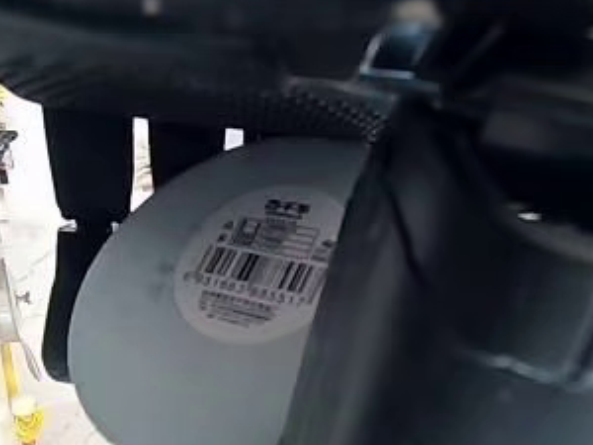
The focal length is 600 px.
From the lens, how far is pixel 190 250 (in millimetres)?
106

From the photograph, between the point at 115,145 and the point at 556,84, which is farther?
the point at 115,145

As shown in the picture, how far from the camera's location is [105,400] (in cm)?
9.7

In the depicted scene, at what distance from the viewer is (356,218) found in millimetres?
61

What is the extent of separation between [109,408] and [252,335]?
1.06 inches

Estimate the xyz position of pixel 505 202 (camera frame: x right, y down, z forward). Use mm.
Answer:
(16, -2, 47)

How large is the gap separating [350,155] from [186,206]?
0.032 m

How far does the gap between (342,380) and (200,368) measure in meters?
0.042

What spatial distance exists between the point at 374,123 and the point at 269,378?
1.82 inches

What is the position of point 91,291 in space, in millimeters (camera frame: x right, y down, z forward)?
(-38, 13, 109)

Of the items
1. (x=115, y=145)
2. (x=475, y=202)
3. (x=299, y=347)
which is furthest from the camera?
(x=115, y=145)

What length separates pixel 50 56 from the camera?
0.057m

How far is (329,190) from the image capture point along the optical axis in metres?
0.105

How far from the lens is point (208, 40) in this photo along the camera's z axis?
52 mm

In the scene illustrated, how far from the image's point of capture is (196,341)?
0.096m

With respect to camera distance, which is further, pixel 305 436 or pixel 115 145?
pixel 115 145

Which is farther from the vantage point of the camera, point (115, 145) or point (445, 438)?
point (115, 145)

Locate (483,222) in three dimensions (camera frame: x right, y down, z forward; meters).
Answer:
(0.015, 0.000, 0.047)

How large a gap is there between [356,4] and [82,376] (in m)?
0.079

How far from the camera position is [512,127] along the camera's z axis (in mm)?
52

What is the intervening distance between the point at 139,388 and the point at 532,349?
0.223 ft

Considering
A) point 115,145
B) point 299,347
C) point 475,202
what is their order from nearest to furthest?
1. point 475,202
2. point 299,347
3. point 115,145

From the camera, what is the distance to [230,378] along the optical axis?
0.090 meters
